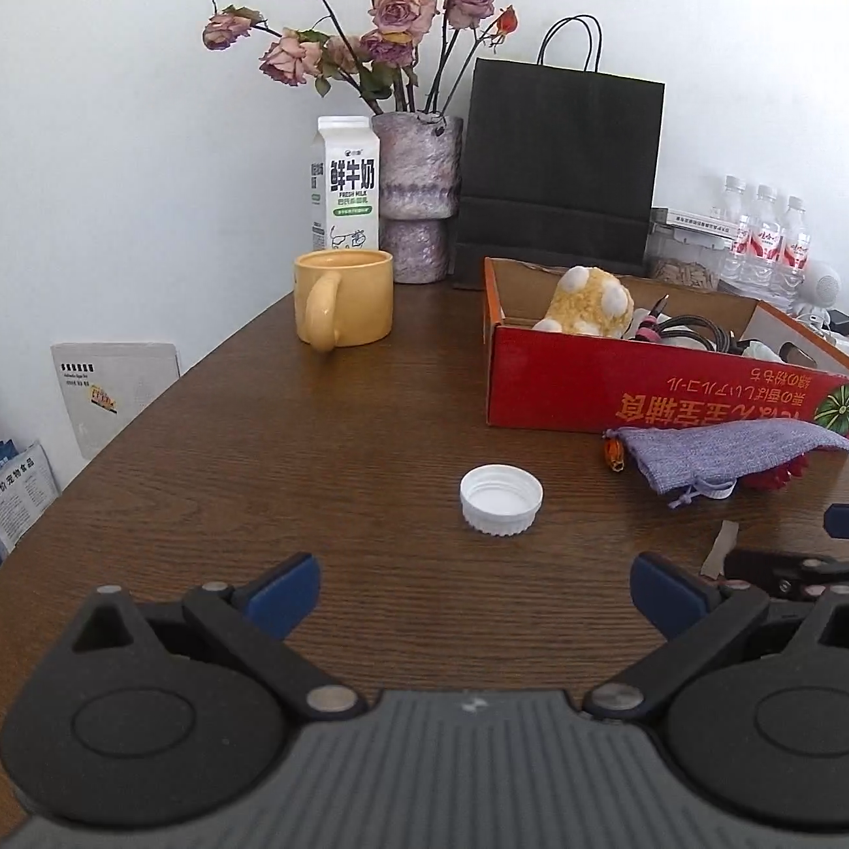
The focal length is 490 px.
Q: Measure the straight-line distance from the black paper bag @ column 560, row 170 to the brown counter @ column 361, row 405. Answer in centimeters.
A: 43.9cm
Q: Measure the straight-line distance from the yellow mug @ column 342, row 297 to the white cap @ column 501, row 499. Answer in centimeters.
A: 26.4cm
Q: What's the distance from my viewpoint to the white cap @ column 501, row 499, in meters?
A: 0.239m
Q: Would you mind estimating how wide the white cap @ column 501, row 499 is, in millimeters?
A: 41mm
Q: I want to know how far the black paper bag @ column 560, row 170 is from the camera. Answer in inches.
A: 22.3in
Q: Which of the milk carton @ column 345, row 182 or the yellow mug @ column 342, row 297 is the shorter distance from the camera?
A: the yellow mug
